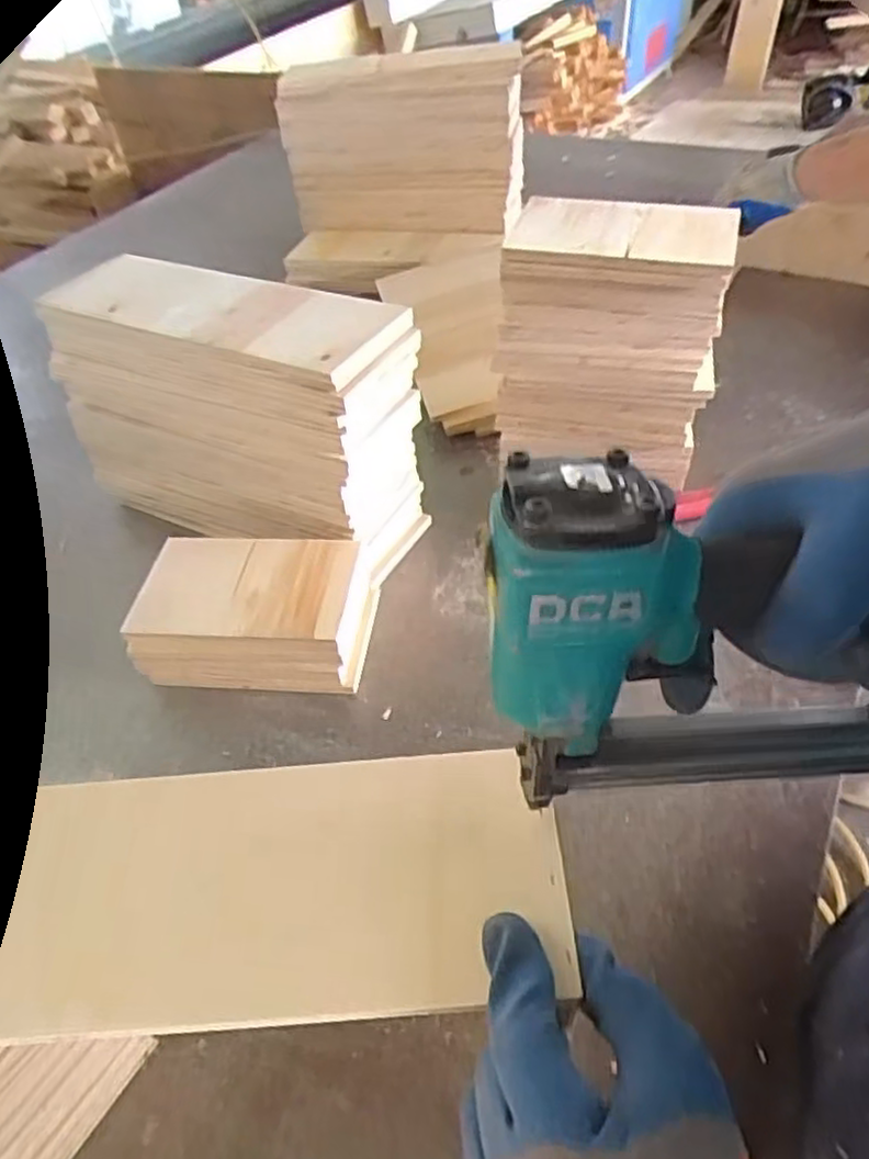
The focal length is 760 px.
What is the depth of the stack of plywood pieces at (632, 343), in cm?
72.7
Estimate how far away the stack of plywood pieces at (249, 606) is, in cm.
68.0
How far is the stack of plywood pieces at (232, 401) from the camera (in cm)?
75.2
